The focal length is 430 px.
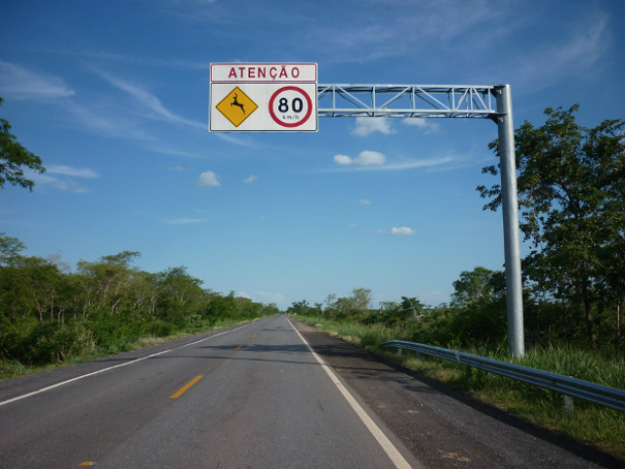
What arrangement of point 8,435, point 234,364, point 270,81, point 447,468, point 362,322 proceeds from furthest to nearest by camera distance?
point 362,322 > point 234,364 > point 270,81 > point 8,435 > point 447,468

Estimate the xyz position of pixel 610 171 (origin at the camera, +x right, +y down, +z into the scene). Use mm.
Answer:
(9447, -1995, 13727)

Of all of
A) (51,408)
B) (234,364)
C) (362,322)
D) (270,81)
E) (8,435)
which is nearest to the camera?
(8,435)

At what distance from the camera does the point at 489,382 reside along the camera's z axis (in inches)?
352

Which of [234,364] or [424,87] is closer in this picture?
[424,87]

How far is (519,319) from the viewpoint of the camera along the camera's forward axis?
10688mm

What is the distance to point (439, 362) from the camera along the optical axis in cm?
1239

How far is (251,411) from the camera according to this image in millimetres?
7191

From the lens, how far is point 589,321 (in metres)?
13.3

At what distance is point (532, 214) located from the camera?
14578 mm

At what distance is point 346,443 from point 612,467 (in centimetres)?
290

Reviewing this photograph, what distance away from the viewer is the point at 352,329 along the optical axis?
1118 inches

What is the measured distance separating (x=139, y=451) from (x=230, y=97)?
8.23m

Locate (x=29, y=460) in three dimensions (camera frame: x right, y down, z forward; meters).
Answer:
(-3.15, 2.52, 4.83)

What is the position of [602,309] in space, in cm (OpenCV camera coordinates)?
(897, 231, 1343)

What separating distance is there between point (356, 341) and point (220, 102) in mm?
15704

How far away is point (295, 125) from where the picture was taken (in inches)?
427

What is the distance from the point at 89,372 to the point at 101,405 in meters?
5.74

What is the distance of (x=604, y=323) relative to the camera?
13844 millimetres

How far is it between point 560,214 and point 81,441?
14.3 m

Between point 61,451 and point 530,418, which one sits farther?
point 530,418

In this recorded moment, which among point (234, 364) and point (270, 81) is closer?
point (270, 81)

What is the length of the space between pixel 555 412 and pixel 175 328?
35444mm
